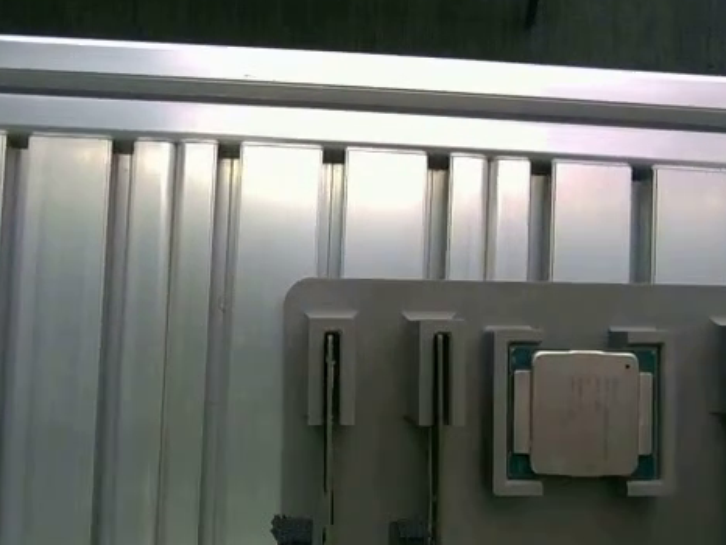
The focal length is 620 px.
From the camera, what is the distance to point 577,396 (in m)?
0.214

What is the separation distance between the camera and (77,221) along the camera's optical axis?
22.3 centimetres

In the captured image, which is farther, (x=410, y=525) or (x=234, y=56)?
(x=234, y=56)

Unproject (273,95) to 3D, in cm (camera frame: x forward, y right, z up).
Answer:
(24.1, -3.5, 6.9)

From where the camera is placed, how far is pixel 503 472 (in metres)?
0.212

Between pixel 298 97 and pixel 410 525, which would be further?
pixel 298 97

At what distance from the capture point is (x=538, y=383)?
0.213 m

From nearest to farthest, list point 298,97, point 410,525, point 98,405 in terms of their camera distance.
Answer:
point 410,525 < point 98,405 < point 298,97

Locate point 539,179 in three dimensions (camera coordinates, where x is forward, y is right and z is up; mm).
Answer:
(248, 69, 36)

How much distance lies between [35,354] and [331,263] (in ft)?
0.377

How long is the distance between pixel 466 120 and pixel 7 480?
0.219 meters

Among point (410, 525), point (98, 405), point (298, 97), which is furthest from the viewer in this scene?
point (298, 97)

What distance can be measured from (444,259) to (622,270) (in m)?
0.068

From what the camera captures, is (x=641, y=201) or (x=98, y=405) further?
(x=641, y=201)

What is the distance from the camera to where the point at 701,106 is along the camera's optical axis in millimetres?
252

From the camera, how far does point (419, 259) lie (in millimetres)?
234

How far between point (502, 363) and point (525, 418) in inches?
0.80

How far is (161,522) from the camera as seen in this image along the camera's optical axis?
0.216m

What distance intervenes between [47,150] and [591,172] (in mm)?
207

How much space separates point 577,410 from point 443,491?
5.5 centimetres

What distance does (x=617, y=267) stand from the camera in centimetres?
24.0

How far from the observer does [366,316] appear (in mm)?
224

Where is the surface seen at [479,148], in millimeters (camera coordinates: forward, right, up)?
(241, 44, 47)
